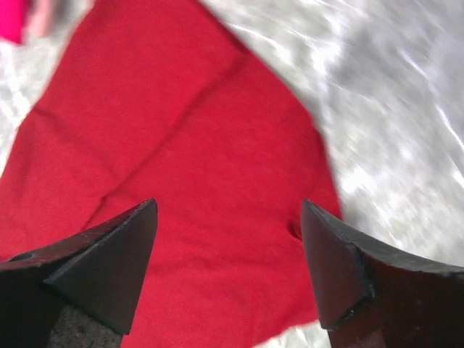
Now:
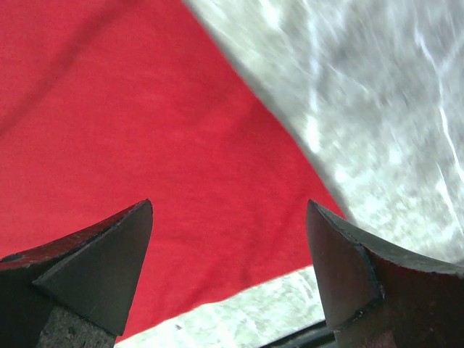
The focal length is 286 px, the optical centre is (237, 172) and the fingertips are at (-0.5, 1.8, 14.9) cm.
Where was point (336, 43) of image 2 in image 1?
[338, 68]
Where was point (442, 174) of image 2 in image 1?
[455, 164]
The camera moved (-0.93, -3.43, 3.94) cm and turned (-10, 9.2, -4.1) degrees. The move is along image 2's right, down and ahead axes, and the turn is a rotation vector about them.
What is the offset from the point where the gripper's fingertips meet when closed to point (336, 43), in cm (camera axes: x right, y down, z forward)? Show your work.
In image 1: (338, 68)
Lens distortion: small
With the camera's turn undone = (338, 68) rotated by (10, -9.2, 4.1) degrees = (304, 20)
Shift in x = 304 - 336 = -32 px
Pixels from centre = 304 - 237 = 67 px
Depth = (focal length * move right - pixels from centre * move ahead) / shift = (286 * (-0.93) - 67 * 3.94) / (-32) = (-265.98 - 263.98) / (-32) = -529.96 / (-32) = 16.6 cm
Right of the camera = (x - centre x) * depth / focal length = (336 - 237) * 16.6 / 286 = 5.7 cm
Down from the camera = (y - centre y) * depth / focal length = (43 - 172) * 16.6 / 286 = -7.5 cm
Offset = (right, down, depth) - fingertips = (5.7, -7.5, 16.6) - (-0.5, 1.8, 14.9) = (6.2, -9.3, 1.7) cm
Between the fingers? no
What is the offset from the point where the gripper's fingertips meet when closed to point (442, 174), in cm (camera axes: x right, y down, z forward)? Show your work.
In image 1: (455, 164)
Lens distortion: small
With the camera's turn undone = (455, 164) rotated by (10, -9.2, 4.1) degrees = (394, 129)
Shift in x = 394 - 442 = -48 px
Pixels from centre = 394 - 237 = 157 px
Depth = (focal length * move right - pixels from centre * move ahead) / shift = (286 * (-0.93) - 157 * 3.94) / (-48) = (-265.98 - 618.58) / (-48) = -884.56 / (-48) = 18.4 cm
Right of the camera: about 13.4 cm
Down from the camera: about 0.1 cm
Offset = (right, down, depth) - fingertips = (13.4, 0.1, 18.4) - (-0.5, 1.8, 14.9) = (13.9, -1.7, 3.5) cm
Between the fingers? no
